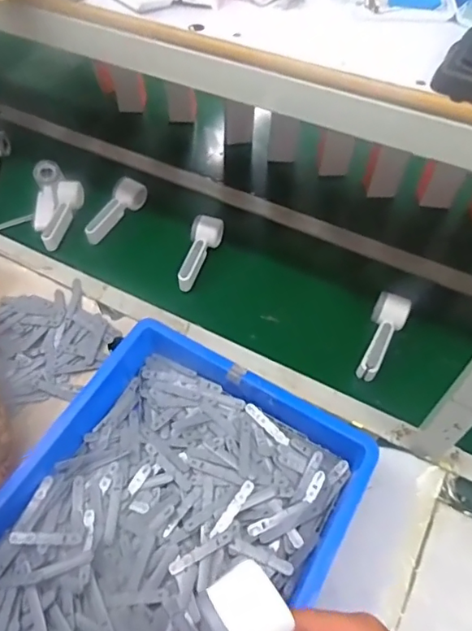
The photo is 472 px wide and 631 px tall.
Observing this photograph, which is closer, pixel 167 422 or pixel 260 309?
pixel 167 422

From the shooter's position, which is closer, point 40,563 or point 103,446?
point 40,563

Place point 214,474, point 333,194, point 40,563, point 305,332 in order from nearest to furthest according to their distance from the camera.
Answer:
point 40,563, point 214,474, point 305,332, point 333,194

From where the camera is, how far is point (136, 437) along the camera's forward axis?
0.778 metres

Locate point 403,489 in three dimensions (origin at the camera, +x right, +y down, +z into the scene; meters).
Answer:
(0.243, 0.254, 0.783)

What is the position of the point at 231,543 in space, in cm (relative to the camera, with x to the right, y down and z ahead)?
(-0.9, 30.5, 70.0)

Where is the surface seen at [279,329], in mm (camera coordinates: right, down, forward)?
(75, 24, 920)

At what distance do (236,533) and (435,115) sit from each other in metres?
0.562

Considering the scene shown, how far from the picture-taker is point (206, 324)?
0.930 m

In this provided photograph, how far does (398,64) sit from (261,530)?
0.586m

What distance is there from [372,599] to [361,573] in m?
0.032

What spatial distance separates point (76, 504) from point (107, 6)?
24.32 inches

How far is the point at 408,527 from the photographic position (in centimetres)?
76.1

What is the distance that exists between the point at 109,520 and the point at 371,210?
2.650 feet

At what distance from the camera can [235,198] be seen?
3.583 feet

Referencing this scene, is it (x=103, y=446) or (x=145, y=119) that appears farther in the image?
(x=145, y=119)

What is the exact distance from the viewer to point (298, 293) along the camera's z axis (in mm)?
952

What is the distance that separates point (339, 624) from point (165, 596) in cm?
32.4

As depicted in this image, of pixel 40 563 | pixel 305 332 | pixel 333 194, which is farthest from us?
pixel 333 194

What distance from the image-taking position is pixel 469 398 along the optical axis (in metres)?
0.640

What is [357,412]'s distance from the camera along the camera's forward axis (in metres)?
0.849

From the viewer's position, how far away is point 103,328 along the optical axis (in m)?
0.904

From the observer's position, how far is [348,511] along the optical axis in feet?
2.243
